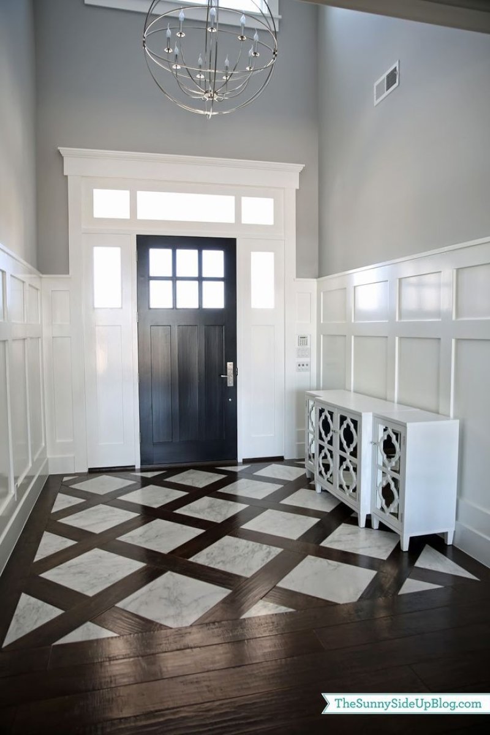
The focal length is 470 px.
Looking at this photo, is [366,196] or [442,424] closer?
[442,424]

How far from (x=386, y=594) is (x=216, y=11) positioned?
10.3 feet

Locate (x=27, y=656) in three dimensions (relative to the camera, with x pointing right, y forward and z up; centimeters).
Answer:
(-91, 196, -121)

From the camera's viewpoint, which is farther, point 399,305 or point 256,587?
point 399,305

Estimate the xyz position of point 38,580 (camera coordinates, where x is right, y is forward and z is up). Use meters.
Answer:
(-1.15, 2.59, -1.18)

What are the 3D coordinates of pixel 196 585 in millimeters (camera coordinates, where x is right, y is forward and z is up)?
(-263, 2523, -1177)

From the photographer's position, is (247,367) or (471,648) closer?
(471,648)

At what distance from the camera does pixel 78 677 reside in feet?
6.05

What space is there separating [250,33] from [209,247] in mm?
2195

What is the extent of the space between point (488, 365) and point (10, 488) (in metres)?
2.99

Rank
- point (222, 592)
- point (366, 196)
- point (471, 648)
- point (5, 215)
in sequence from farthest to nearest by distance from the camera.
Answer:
point (366, 196) > point (5, 215) > point (222, 592) > point (471, 648)

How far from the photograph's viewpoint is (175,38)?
4473mm

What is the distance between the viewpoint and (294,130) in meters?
4.95

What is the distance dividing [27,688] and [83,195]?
398cm

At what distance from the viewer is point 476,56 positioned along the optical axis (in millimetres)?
2746

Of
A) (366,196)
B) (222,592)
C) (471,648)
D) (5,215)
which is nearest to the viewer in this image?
(471,648)

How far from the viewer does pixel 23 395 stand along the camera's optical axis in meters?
3.47

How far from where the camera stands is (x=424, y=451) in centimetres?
287

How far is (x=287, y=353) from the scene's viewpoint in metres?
5.00

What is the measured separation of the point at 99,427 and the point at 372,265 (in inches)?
117

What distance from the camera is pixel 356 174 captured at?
13.9 feet

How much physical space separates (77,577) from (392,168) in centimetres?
360

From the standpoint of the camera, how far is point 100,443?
4.61m
